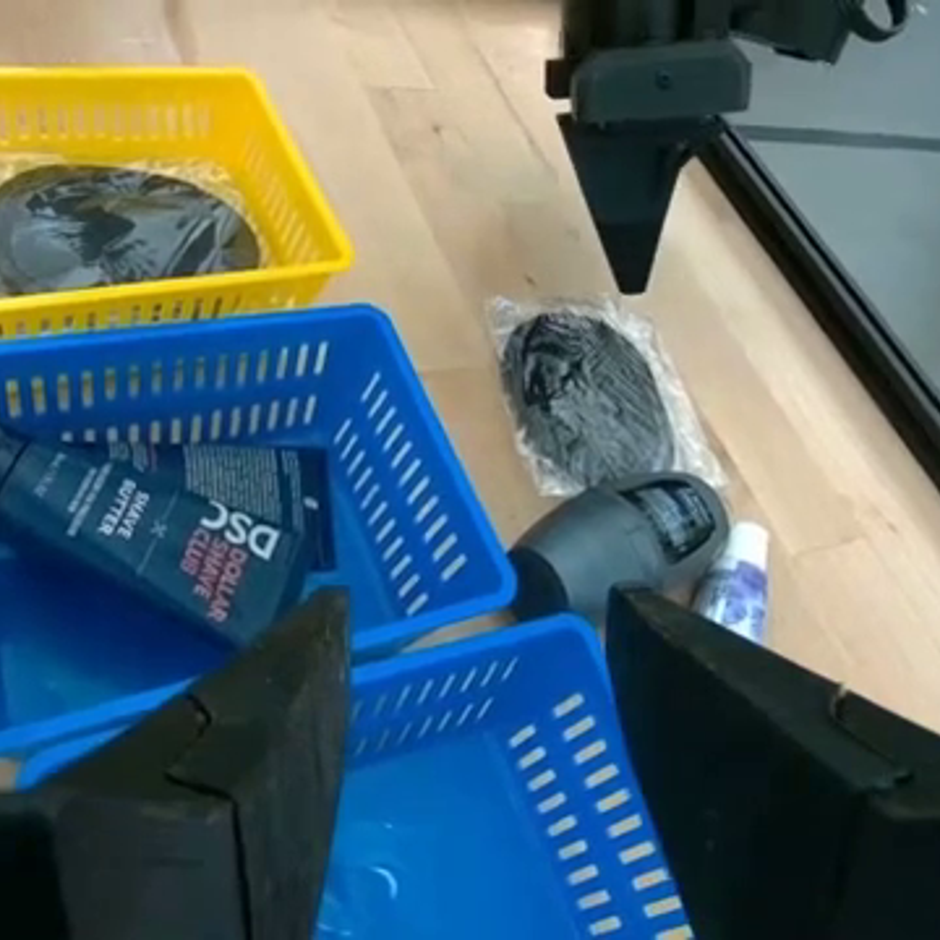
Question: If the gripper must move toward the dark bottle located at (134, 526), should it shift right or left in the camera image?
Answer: left

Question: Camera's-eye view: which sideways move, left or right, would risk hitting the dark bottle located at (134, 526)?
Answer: left

